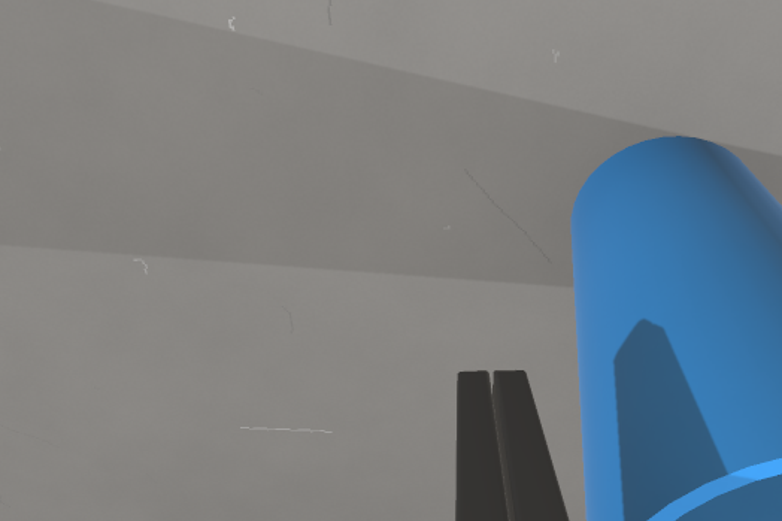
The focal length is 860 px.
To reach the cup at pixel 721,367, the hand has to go right.
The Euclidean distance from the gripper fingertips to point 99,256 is 5.6 in.
